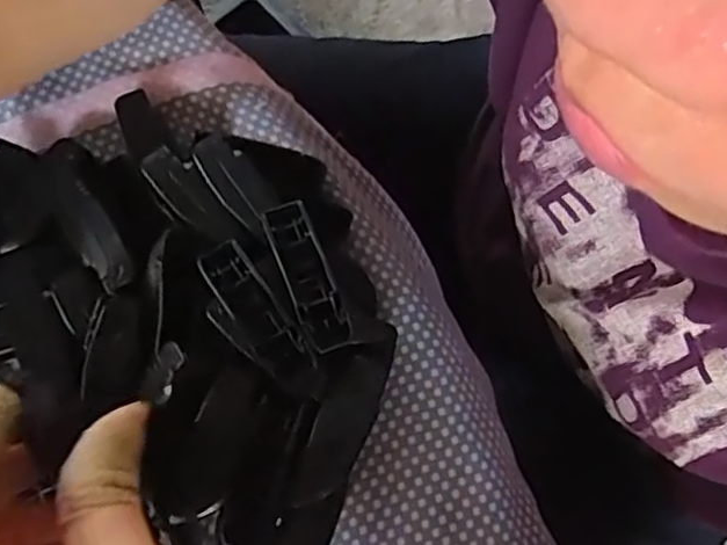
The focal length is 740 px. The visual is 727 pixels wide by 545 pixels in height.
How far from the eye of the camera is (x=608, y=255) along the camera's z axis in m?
0.317

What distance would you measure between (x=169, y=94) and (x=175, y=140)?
0.021m

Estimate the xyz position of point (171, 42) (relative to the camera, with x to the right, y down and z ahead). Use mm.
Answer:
(-86, -103, 329)

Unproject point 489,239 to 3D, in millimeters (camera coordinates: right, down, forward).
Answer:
(78, -20, 455)

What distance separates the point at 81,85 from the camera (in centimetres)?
32.0

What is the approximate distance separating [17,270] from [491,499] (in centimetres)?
20.4

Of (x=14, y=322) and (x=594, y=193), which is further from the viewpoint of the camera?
(x=594, y=193)

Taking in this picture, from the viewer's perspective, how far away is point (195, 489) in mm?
255

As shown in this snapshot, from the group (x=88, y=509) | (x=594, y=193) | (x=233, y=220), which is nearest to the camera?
(x=88, y=509)

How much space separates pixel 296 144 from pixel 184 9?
0.085 metres

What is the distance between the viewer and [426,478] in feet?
0.932

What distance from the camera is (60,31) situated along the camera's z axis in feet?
0.942

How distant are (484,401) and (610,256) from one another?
8.4 centimetres

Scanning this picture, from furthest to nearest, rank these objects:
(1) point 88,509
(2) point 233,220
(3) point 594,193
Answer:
1. (3) point 594,193
2. (2) point 233,220
3. (1) point 88,509

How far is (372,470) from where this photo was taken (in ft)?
0.933

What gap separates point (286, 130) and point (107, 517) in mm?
183

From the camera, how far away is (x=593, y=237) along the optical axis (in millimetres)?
322

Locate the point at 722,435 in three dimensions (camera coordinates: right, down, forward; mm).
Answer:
(128, 58, 262)

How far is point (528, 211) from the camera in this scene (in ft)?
1.124

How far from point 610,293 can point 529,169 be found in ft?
0.213

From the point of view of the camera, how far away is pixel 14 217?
0.960 feet

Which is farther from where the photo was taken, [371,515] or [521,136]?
[521,136]

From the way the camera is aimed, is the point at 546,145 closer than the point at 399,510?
No
